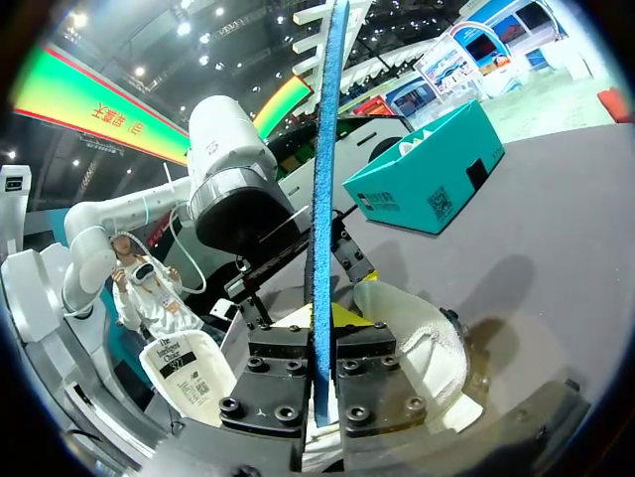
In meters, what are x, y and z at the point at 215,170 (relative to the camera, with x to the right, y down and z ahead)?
(-0.112, -0.062, 0.196)

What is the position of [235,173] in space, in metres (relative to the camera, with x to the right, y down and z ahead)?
(-0.062, -0.040, 0.139)

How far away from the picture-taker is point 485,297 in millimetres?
154

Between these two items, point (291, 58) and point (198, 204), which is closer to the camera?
point (198, 204)

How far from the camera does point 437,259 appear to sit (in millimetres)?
266

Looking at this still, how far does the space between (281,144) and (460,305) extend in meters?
2.763

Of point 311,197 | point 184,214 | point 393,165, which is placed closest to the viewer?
point 393,165

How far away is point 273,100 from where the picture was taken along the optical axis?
18.940 feet

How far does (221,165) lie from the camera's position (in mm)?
196

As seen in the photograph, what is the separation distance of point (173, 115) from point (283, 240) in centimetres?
674.0

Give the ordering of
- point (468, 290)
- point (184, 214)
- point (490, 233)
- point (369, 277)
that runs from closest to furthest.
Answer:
point (369, 277) < point (468, 290) < point (490, 233) < point (184, 214)

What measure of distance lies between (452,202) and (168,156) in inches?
272.50

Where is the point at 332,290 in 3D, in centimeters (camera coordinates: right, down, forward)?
(2.2, 12.6, 41.8)

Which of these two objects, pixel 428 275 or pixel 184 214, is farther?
pixel 184 214

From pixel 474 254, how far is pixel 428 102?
24.571 ft

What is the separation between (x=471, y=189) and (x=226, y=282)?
8.769ft

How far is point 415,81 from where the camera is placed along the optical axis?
564.1 cm

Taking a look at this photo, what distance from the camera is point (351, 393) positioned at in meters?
0.054

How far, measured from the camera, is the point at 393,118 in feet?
8.496

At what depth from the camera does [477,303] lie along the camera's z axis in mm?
157

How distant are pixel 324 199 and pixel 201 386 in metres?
0.157

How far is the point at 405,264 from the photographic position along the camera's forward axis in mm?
316

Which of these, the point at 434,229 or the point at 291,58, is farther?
the point at 291,58
